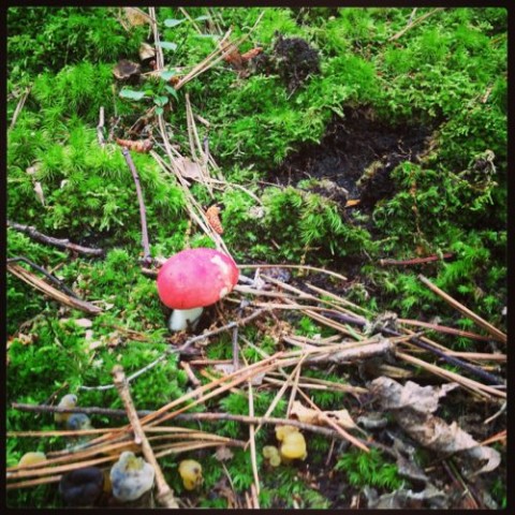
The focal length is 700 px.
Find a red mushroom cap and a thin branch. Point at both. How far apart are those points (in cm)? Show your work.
Red mushroom cap: pixel (196, 278), depth ≈ 35.8 cm
Thin branch: pixel (181, 348), depth ≈ 36.5 cm
Difference across the image ≈ 3.7 cm
Depth difference = 36.5 − 35.8 = 0.7 cm
Distance = √(difference across the image² + depth difference²) = √(3.7² + 0.7²) = 3.8 cm
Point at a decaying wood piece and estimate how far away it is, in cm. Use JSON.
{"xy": [143, 439], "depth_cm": 33.3}
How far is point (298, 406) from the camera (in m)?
0.355
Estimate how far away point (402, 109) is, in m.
0.417
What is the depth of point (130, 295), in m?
0.383
